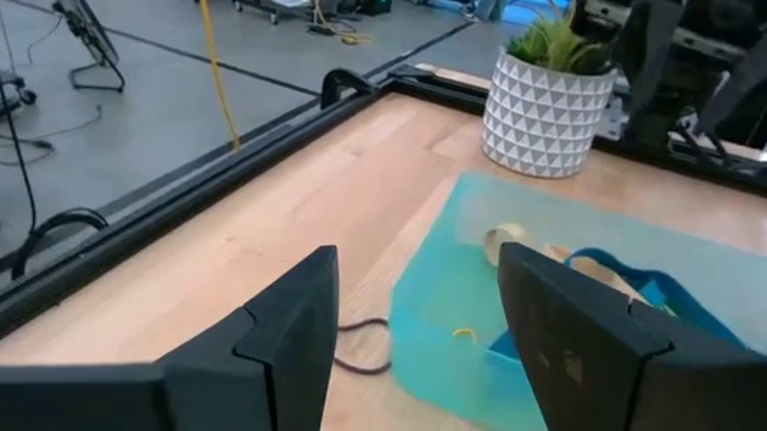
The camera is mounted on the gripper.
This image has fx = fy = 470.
**how much distance between gripper fingers and the shallow translucent teal plastic bin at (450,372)
Measure in millimetres. No need to be exact.**
173 millimetres from the fingertips.

